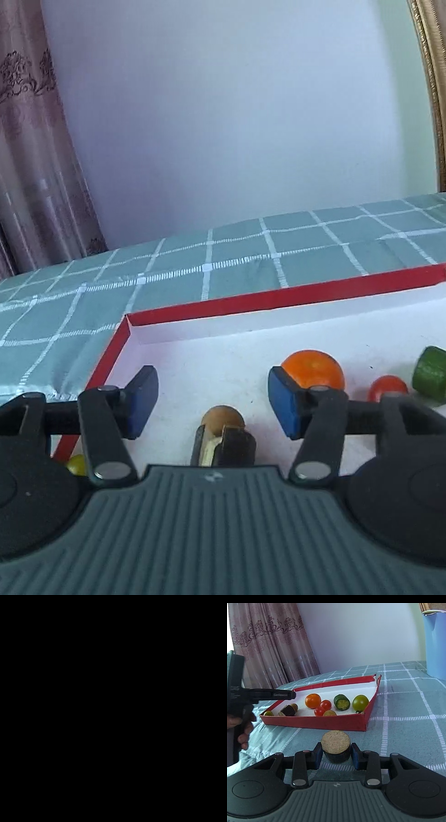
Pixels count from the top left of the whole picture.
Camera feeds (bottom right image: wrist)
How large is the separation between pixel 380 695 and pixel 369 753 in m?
0.23

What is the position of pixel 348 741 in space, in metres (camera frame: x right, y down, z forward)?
(0.012, 0.029, 0.124)

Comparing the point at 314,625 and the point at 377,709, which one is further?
the point at 314,625

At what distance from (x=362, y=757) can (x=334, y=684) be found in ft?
1.07

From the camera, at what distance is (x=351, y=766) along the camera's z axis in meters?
0.15

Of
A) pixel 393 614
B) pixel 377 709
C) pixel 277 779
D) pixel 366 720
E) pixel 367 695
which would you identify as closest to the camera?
pixel 277 779

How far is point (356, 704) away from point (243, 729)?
0.714 ft

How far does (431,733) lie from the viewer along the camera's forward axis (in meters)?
0.15

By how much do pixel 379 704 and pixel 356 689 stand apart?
4.46 inches

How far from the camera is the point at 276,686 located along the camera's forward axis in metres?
1.04

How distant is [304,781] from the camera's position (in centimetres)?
5.7

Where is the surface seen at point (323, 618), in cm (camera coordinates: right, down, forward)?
(-13.3, -97.9, 103.4)

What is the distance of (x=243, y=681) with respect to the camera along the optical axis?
81.1 cm

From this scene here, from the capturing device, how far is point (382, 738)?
17.8cm

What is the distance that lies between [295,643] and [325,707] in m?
1.26

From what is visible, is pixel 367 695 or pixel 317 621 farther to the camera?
pixel 317 621

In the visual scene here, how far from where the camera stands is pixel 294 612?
1078 mm

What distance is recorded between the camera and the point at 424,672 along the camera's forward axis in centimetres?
36.7

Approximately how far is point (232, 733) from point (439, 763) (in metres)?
0.30

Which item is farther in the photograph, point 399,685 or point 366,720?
point 399,685

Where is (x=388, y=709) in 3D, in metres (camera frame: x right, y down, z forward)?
(0.103, -0.006, 0.237)

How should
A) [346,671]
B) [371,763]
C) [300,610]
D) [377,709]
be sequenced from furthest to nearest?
1. [300,610]
2. [346,671]
3. [377,709]
4. [371,763]

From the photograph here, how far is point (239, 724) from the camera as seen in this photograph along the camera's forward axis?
16.0 centimetres
